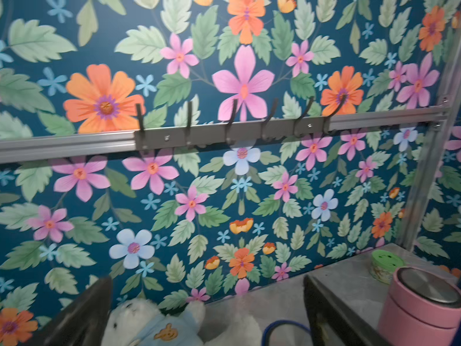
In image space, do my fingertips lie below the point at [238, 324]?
no

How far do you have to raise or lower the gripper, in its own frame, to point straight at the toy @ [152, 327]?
down by 0.283 m

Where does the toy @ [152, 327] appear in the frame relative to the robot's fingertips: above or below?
below

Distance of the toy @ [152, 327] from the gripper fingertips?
0.327 m

